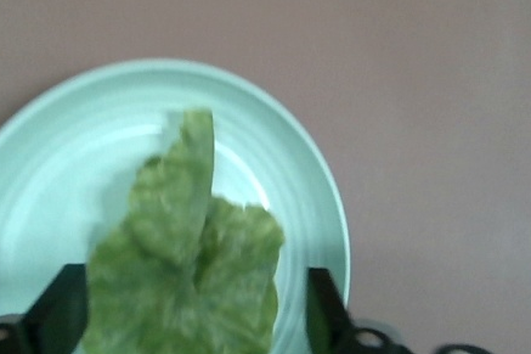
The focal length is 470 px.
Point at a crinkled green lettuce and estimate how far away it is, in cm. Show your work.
Pixel: (182, 302)
Edge pixels: (92, 253), (275, 266)
Span in the image = √((275 - 92)² + (266 - 253)²) = 183 px
Real span ≈ 8.6 cm
Depth = focal length × real span / span in the image = 470 × 8.6 / 183 = 22.1 cm
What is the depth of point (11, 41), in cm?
22.0
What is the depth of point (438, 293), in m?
0.314
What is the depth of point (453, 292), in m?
0.321
